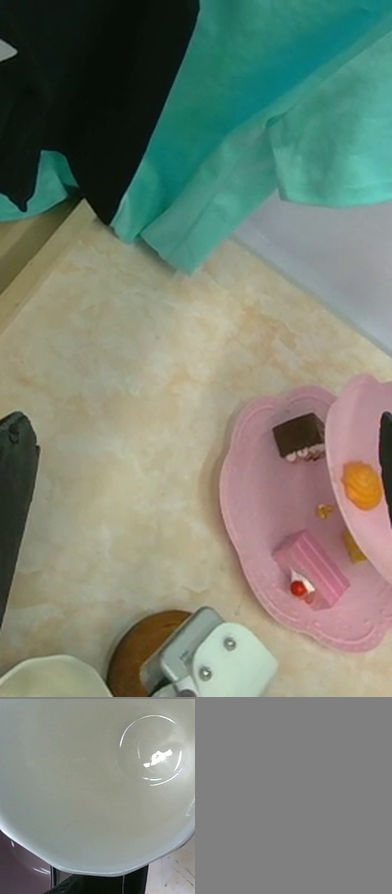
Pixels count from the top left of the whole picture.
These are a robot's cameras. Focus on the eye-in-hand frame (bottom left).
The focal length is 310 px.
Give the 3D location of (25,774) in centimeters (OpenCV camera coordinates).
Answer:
(-2.5, -0.7, 11.8)

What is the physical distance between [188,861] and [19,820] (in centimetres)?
12.9

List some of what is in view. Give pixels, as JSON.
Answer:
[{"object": "white mug", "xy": [93, 754]}]

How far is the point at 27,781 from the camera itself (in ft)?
0.388

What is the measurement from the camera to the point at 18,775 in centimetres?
11.7

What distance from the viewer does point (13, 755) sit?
117mm

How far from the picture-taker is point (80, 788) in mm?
127

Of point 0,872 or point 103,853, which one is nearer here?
point 103,853

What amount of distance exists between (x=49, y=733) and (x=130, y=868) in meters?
0.062

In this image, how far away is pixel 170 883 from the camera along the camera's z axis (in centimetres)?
20.7

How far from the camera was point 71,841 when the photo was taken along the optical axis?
10.9cm

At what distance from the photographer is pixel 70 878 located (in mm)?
123

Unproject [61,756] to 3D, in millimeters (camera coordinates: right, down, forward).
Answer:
(-13, -16, 130)

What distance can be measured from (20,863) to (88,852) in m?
0.138

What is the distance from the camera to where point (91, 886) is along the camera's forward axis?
0.119 meters

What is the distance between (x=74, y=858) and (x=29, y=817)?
22mm

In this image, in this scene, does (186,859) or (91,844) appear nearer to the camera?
(91,844)

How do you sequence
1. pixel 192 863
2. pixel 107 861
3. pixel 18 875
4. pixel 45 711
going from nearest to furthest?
pixel 107 861, pixel 45 711, pixel 192 863, pixel 18 875
